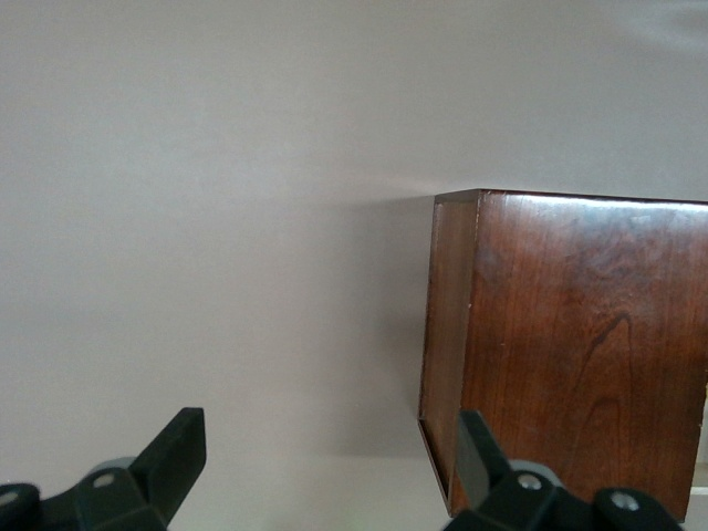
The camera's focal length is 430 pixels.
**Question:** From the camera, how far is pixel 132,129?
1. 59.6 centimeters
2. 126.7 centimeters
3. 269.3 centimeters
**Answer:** 1

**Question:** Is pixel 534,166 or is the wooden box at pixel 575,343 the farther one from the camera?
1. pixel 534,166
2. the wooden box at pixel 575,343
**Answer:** 1

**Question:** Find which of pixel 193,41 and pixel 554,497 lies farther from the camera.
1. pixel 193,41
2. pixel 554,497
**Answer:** 1

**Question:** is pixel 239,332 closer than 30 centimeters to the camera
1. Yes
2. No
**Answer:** 2

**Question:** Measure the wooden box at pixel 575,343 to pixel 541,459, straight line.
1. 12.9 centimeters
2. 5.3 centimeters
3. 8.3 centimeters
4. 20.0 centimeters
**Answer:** 1

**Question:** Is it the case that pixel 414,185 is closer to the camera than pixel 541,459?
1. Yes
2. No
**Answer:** 2

